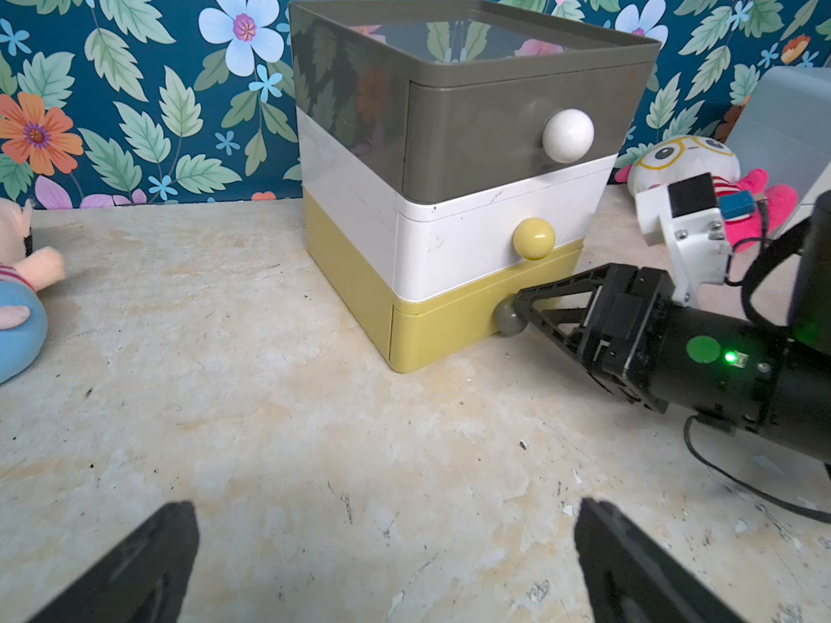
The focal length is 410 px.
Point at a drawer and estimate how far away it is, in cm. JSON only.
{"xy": [461, 175], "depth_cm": 23.5}
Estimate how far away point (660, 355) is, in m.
0.232
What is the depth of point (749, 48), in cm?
57.6
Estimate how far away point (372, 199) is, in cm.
27.9
